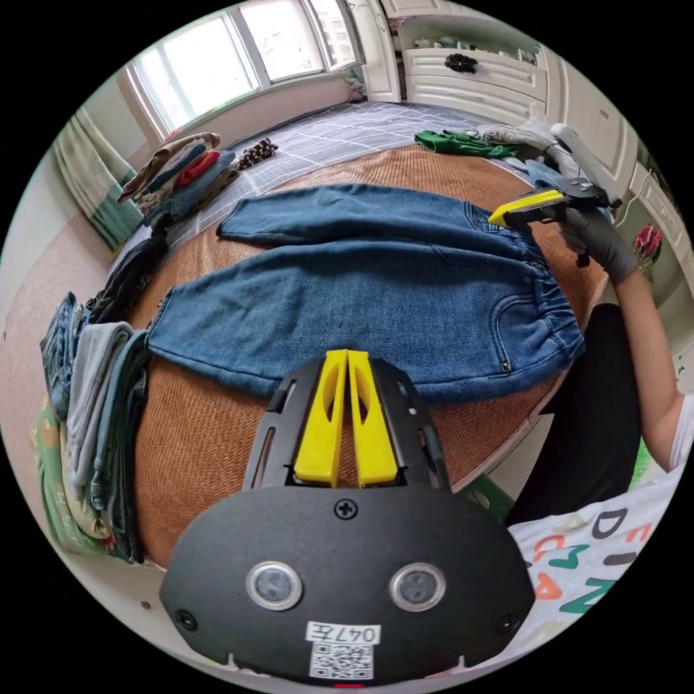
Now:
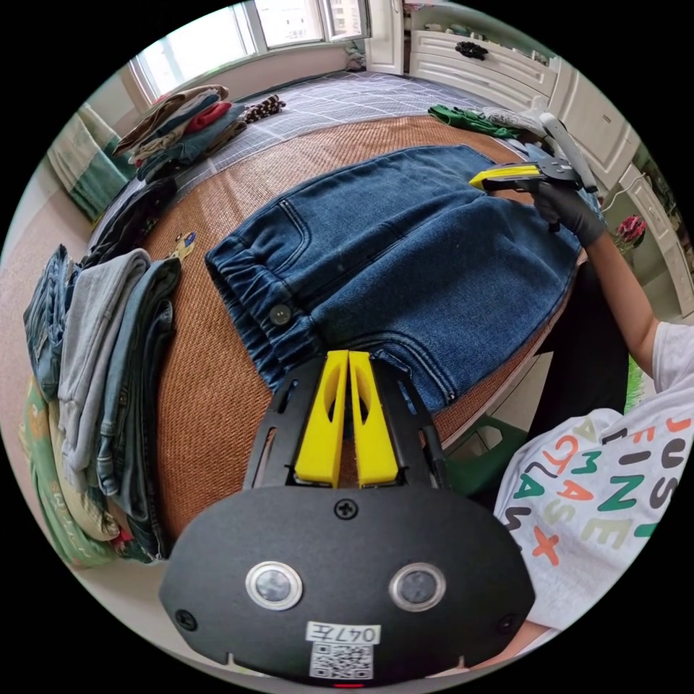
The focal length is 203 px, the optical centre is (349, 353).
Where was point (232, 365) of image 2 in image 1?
[176, 442]
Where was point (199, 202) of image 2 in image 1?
[178, 268]
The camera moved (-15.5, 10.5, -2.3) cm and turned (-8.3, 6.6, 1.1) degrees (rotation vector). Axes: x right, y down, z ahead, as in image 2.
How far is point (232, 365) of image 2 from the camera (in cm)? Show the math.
Same point in image 1: (176, 442)
Lens distortion: too large to triangulate
Depth by eye ≈ 25.5 cm
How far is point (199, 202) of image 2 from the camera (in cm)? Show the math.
Same point in image 1: (178, 268)
Lens distortion: too large to triangulate
Depth by eye ≈ 35.9 cm
